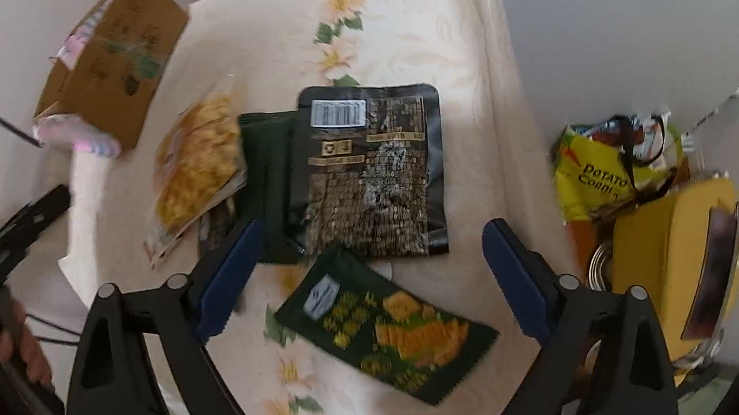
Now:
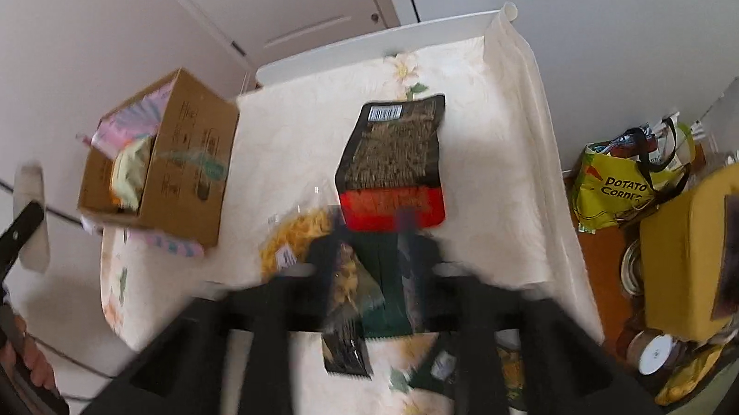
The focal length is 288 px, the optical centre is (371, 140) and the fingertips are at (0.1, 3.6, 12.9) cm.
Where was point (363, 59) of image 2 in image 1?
out of view
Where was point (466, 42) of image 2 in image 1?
out of view
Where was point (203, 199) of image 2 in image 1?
[129, 93]
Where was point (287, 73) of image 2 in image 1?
out of view
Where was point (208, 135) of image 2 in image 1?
[150, 31]
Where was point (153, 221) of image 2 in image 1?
[73, 103]
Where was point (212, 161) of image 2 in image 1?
[148, 57]
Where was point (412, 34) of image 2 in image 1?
out of view
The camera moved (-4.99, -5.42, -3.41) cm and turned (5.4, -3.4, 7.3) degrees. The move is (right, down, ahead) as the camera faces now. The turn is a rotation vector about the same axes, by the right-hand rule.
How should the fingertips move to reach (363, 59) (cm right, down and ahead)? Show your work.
Match in image 1: out of view, so can't triangulate
Depth ≈ 26.7 cm
Right of the camera ≈ -0.8 cm
Down from the camera ≈ -7.7 cm
Offset = (right, down, depth) - fingertips = (-0.8, -7.7, 26.7) - (0.1, 3.6, 12.9) = (-0.9, -11.3, 13.8) cm
Between the fingers? no
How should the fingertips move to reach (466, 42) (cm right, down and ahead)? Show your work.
Match in image 1: out of view, so can't triangulate
Depth ≈ 24.0 cm
Right of the camera ≈ 8.6 cm
Down from the camera ≈ -8.9 cm
Offset = (right, down, depth) - fingertips = (8.6, -8.9, 24.0) - (0.1, 3.6, 12.9) = (8.5, -12.5, 11.1) cm
Between the fingers? no
